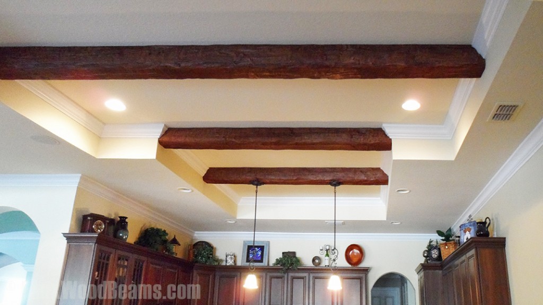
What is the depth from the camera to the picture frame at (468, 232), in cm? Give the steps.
Edge pixels: (475, 221), (461, 244)
Actual span across the view ≈ 25.4 cm
Span in the image = √((475 − 461)² + (244 − 221)²) = 27 px
Focal length ≈ 460 px
Depth = focal length × actual span / span in the image = 460 × 25.4 / 27 = 432.7 cm
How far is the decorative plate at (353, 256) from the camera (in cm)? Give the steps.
Edge pixels: (354, 243), (354, 266)
Actual span across the view ≈ 34.2 cm
Span in the image = 266 − 243 = 23 px
Depth = focal length × actual span / span in the image = 460 × 34.2 / 23 = 684.0 cm
